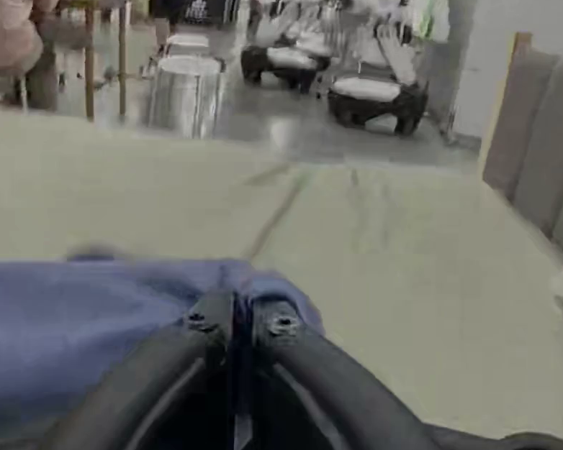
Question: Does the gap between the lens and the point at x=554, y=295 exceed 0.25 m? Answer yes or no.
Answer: Yes.

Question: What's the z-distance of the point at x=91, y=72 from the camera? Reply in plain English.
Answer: 1.70 m.

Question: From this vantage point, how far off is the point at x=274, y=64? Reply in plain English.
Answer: 3.37 m, roughly.

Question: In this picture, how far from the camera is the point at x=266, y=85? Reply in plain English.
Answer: Looks like 3.58 m.

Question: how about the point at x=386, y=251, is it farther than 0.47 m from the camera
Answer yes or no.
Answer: Yes.

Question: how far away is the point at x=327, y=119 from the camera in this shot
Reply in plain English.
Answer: 2.99 m or so.

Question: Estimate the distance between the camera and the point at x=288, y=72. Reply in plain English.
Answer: Approximately 3.43 m.

